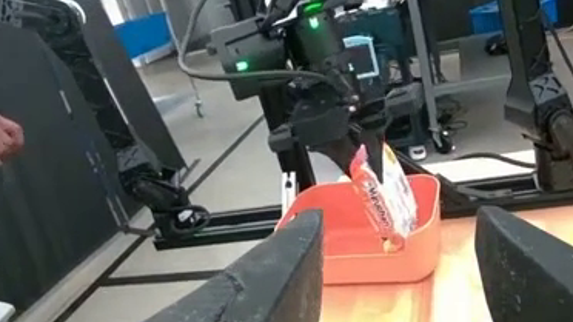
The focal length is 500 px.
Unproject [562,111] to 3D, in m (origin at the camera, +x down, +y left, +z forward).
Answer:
(-0.062, -0.351, 0.593)

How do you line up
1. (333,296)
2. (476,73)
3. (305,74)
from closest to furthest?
(305,74)
(333,296)
(476,73)

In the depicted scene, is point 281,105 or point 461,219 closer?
point 281,105

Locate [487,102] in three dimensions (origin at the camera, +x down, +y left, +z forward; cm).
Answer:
(-37.7, -129.8, 307.5)

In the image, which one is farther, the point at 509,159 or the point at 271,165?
the point at 271,165

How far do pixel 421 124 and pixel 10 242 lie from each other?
2170 millimetres

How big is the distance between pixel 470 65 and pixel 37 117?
8.180ft

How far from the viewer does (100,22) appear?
3.20 meters

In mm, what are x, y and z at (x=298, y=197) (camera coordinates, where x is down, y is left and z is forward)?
(51, -18, 699)

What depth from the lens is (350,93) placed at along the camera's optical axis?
511 mm

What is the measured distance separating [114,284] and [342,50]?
2356mm

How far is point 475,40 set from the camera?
3.41 m

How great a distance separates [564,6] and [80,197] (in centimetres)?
372.6

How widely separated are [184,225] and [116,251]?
7.433 feet

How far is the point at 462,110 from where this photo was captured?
3.07 metres

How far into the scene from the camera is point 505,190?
0.67 m

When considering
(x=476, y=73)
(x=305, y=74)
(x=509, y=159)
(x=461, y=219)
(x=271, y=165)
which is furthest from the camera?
(x=271, y=165)

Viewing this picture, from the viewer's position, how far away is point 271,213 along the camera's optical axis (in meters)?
0.82

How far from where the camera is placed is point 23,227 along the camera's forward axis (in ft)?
8.52

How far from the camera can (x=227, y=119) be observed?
14.792 feet

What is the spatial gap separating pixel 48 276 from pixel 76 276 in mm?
132

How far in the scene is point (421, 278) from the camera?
0.58 metres

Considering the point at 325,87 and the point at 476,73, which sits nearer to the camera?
the point at 325,87
